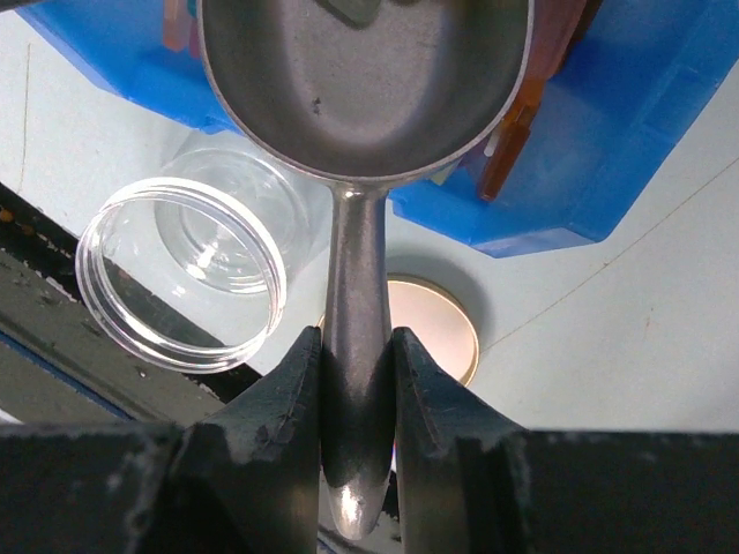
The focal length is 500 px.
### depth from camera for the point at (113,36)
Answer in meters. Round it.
0.15 meters

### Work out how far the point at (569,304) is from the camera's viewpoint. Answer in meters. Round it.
0.25 meters

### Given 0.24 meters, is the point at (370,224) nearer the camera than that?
yes

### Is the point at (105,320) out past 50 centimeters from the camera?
no

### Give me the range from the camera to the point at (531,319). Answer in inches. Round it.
10 inches

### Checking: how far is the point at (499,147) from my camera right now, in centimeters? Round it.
16 centimeters

